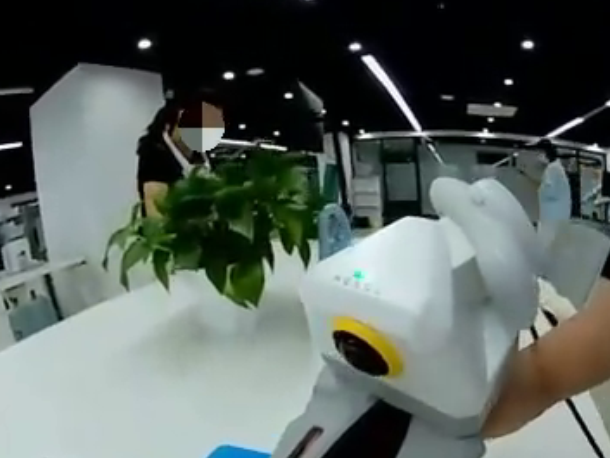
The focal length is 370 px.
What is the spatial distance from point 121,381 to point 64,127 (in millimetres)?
2997

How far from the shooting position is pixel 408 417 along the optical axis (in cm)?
13.1

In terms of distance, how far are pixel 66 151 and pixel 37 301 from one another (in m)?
1.443

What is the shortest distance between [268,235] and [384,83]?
4.780 meters

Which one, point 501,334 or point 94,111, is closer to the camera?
point 501,334

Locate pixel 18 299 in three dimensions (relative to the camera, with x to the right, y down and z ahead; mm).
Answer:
(-2884, 516, 2813)

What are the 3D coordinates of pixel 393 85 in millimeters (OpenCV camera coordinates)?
(1247, -2082, 4793)

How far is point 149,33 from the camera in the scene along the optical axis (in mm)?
2904

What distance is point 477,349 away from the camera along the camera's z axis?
0.335ft

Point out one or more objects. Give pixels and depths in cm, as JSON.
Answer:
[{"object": "potted plant", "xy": [227, 227], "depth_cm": 57.9}]

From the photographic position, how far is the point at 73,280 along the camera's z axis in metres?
2.770

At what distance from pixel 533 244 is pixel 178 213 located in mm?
569

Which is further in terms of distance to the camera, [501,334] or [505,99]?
[505,99]

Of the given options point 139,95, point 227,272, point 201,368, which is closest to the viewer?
point 201,368

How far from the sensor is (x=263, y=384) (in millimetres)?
453

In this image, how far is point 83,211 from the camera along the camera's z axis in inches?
104.10

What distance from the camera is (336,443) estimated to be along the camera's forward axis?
13.4 centimetres

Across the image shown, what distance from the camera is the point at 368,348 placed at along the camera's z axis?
10.9 centimetres
